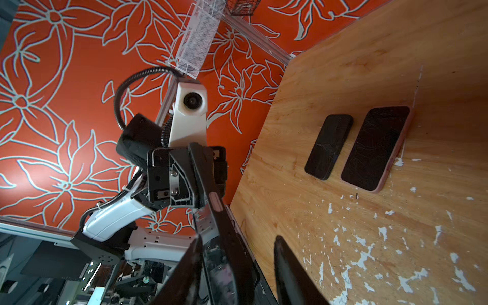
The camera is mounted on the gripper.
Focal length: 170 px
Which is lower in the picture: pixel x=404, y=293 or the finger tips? Pixel x=404, y=293.
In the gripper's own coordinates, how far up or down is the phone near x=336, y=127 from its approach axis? Down: 2.1 inches.
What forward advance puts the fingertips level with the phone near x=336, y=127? 12.3 inches.
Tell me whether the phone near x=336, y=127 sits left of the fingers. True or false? False.
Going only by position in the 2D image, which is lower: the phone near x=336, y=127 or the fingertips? The fingertips.
